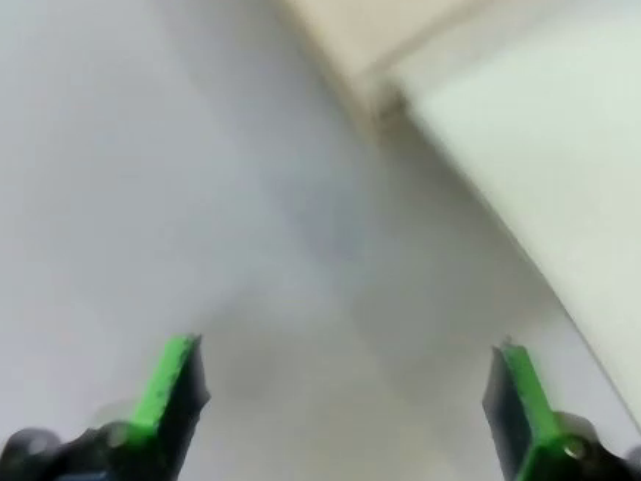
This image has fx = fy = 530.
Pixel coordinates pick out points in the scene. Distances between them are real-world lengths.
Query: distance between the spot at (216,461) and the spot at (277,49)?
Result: 19.2 centimetres
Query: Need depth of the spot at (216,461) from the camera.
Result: 23.7 centimetres
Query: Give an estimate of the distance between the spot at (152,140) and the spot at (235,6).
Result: 7.1 centimetres
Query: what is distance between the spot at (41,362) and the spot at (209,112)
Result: 15.2 centimetres
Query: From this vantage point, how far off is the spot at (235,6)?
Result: 22.1 centimetres
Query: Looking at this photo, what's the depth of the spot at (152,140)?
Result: 22.8 centimetres
